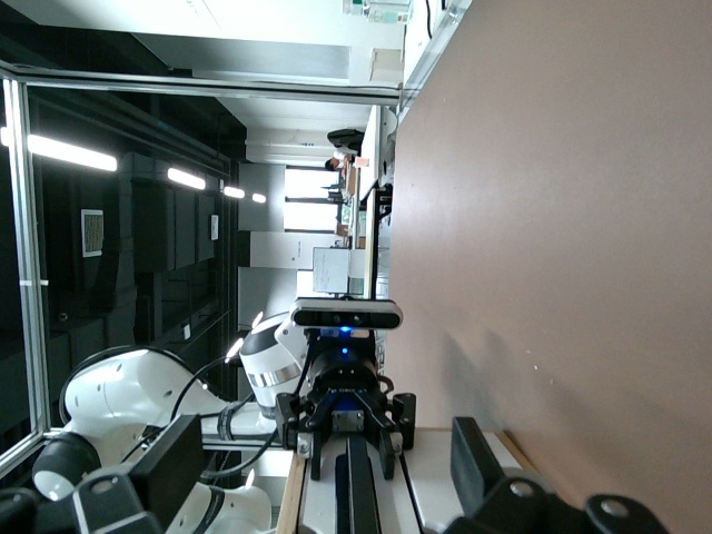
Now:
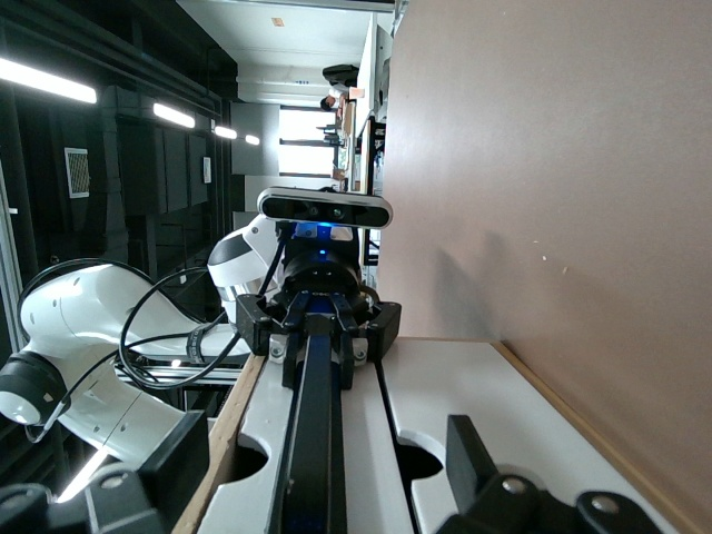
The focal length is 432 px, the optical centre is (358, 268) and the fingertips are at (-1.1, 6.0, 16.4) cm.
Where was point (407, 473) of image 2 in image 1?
out of view
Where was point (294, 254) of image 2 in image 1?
[319, 351]
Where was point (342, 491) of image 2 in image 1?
out of view
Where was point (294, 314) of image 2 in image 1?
[321, 410]
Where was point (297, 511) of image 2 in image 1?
out of view
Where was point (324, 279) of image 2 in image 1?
[348, 377]
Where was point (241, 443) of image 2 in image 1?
[301, 533]
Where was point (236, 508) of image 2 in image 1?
out of view
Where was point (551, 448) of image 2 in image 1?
out of view
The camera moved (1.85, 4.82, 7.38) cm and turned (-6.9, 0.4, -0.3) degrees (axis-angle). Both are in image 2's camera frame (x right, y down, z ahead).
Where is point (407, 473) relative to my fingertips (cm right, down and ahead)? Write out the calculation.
Match in image 1: out of view, so can't triangulate
Depth: about 21.8 cm
Right of the camera = (x - centre x) * depth / focal length = (407 - 358) * 21.8 / 432 = 2.5 cm
Down from the camera = (y - centre y) * depth / focal length = (473 - 268) * 21.8 / 432 = 10.3 cm
Offset = (right, down, depth) - fingertips = (2.5, 10.3, 21.8) - (-1.1, 6.0, 16.4) = (3.6, 4.3, 5.4) cm
Between the fingers? no
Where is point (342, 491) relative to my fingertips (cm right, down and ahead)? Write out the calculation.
Match in image 1: out of view, so can't triangulate
Depth: about 17.5 cm
Right of the camera = (x - centre x) * depth / focal length = (342 - 358) * 17.5 / 432 = -0.6 cm
Down from the camera = (y - centre y) * depth / focal length = (491 - 268) * 17.5 / 432 = 9.0 cm
Offset = (right, down, depth) - fingertips = (-0.6, 9.0, 17.5) - (-1.1, 6.0, 16.4) = (0.5, 3.0, 1.1) cm
Between the fingers? no
